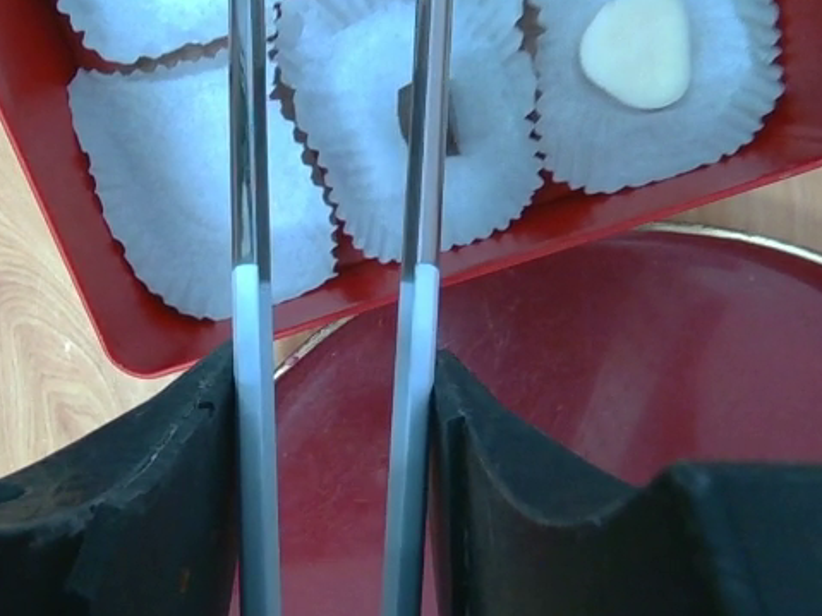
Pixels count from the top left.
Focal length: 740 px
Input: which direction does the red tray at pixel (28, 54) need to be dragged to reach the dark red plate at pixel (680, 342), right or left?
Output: right
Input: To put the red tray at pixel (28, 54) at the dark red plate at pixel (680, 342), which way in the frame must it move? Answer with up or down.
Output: down
